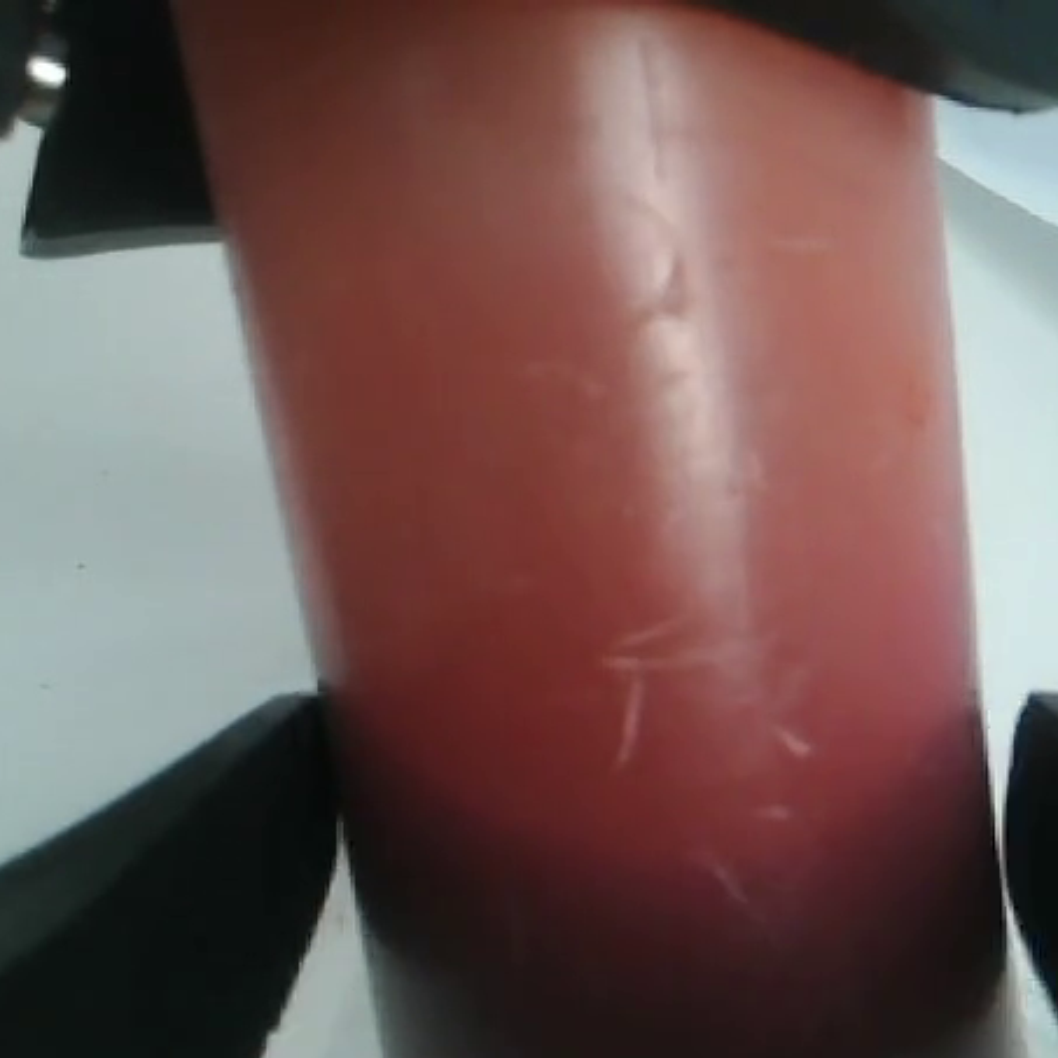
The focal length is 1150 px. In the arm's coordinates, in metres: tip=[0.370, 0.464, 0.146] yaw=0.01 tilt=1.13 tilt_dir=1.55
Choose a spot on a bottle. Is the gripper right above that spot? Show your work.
Bottle: pixel (634, 538)
Where the gripper would land: (667, 838)
Gap right in the picture ≈ -0.007 m
Gap up in the picture ≈ 0.000 m
Picture right, in the arm's axes = (cos(yaw), sin(yaw)) = (cos(0.01), sin(0.01)) = (1.000, 0.010)
Picture up, in the arm's axes = (-sin(yaw), cos(yaw)) = (-0.010, 1.000)
Move = gap right · picture right + gap up · picture up = -0.007 · (1.000, 0.010) + 0.000 · (-0.010, 1.000) = (-0.007, 0.000) m
New position = tip + move = (0.370, 0.464) + (-0.007, 0.000) = (0.363, 0.464) m
Distance to move = √((-0.007)² + 0.000²) = 0.007 m
Lined up (within 0.02 m)? 0.007 < 0.02, so yes
